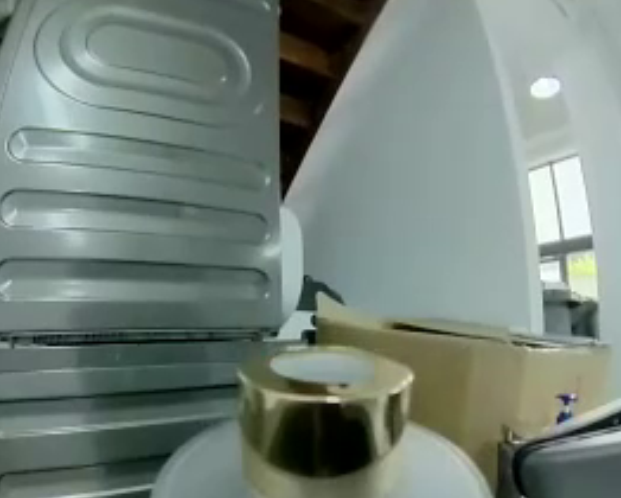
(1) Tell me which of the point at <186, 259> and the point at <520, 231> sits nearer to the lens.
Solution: the point at <186, 259>
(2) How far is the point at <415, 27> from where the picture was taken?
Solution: 1489 millimetres
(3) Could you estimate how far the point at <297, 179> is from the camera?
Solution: 2120 millimetres
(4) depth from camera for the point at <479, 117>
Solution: 1194 millimetres
